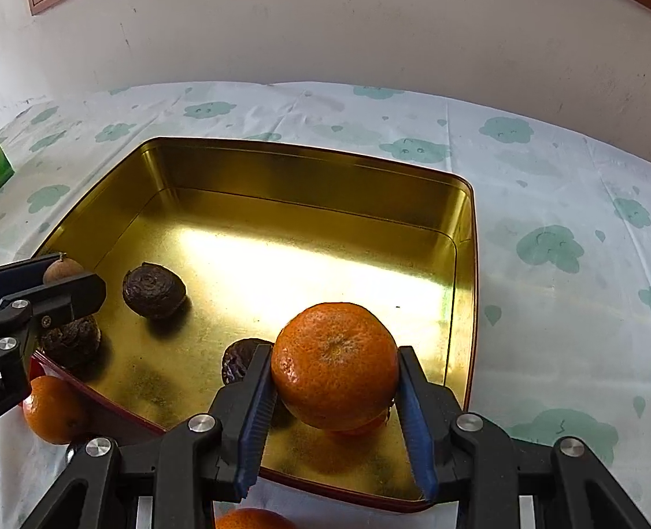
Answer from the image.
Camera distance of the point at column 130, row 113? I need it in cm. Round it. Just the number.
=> 40
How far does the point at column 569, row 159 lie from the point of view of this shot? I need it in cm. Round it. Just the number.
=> 31
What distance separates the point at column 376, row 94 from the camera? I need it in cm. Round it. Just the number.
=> 38
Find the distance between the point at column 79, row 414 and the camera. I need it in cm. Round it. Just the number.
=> 13
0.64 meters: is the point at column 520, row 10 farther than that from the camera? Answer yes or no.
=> no
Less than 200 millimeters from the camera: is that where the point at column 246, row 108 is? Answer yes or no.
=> no
